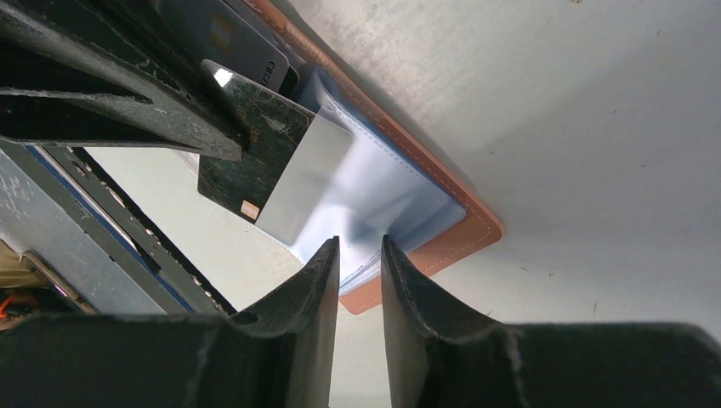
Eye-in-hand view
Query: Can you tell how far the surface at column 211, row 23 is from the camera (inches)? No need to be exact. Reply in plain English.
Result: From the viewpoint of this photo, the surface at column 211, row 23 is 5 inches away.
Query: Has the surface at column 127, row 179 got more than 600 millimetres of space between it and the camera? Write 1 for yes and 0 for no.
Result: 0
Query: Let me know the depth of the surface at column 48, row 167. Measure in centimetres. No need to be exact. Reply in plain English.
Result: The estimated depth of the surface at column 48, row 167 from the camera is 31 centimetres.
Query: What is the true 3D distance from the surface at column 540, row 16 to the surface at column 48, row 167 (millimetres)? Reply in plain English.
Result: The Euclidean distance from the surface at column 540, row 16 to the surface at column 48, row 167 measures 377 millimetres.
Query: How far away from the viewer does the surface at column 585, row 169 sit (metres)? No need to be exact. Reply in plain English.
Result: The camera is separated from the surface at column 585, row 169 by 0.10 metres.
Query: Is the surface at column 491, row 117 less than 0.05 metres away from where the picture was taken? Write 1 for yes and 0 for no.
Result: 0
